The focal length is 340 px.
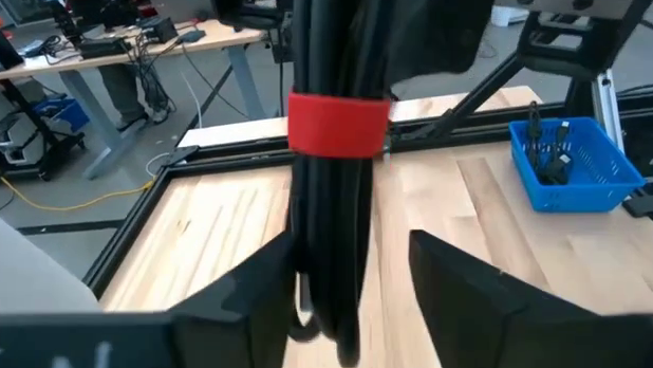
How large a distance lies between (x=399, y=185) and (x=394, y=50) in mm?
467

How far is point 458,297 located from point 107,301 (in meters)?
0.529

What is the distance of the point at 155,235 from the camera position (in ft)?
1.812

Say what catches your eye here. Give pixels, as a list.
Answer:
- red band (338,122)

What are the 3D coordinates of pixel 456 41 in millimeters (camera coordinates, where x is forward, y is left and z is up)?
(138, -53, 57)

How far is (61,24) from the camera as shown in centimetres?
199.3

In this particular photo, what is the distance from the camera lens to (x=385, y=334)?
0.366m

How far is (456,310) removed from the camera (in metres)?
0.077

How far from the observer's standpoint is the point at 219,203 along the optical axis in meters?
0.587

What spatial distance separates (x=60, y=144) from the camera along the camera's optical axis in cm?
263.5

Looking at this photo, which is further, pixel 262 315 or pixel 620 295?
pixel 620 295

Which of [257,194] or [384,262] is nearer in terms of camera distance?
[384,262]

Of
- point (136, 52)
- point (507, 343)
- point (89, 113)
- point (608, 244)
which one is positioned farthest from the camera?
point (89, 113)

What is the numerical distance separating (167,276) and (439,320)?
1.575 ft

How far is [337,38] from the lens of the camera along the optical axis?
0.078 meters

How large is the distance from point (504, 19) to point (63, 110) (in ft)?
13.009

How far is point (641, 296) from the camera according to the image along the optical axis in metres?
0.350

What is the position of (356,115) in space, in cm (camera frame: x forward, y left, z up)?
(8.2, -0.7, 1.6)
